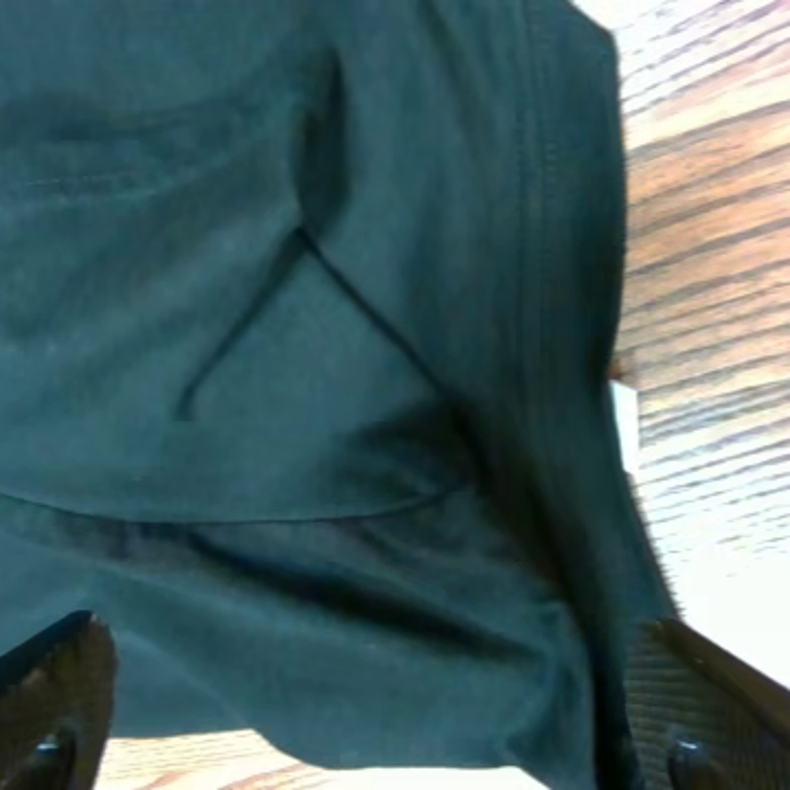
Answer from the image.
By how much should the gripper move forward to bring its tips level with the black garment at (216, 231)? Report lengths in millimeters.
127
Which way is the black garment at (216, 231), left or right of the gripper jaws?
left
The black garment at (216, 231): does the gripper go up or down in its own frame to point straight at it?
up
